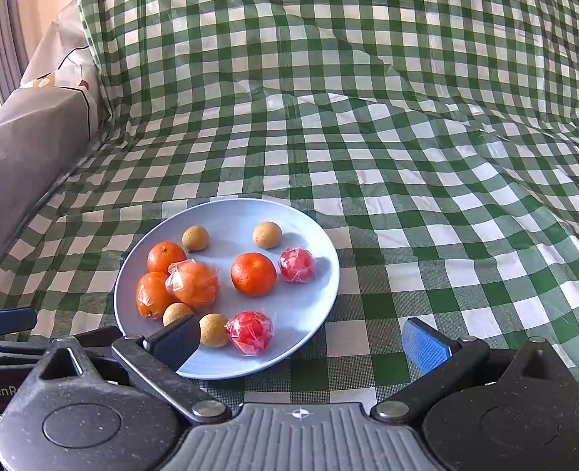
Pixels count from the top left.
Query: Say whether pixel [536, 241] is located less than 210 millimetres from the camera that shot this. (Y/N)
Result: N
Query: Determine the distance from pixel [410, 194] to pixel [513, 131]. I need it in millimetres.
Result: Approximately 366 millimetres
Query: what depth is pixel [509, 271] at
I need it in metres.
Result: Approximately 0.264 metres
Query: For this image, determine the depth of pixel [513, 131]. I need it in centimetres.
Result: Approximately 49.4 centimetres
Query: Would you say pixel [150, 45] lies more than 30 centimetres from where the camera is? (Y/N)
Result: Y
